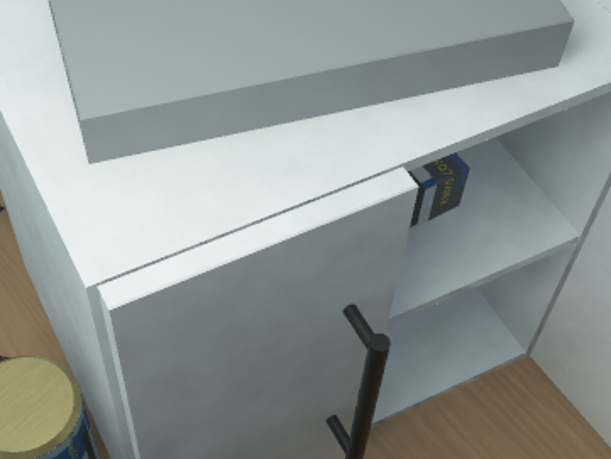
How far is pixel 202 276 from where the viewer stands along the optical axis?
434 mm

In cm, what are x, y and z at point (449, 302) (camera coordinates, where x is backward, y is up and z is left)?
(-78.5, -5.8, -11.3)

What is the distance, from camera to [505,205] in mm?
655

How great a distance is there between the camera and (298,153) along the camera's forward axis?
476 millimetres

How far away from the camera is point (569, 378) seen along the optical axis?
2.396ft

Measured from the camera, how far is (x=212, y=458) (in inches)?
23.11

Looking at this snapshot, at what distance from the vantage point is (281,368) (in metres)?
0.54

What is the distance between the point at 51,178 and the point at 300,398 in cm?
21.2

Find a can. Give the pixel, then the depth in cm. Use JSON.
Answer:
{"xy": [34, 434], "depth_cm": 58.8}

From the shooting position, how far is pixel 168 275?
429 millimetres

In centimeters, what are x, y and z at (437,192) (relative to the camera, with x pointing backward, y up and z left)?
(-62.2, 2.3, -8.2)

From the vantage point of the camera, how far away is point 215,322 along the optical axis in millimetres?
469
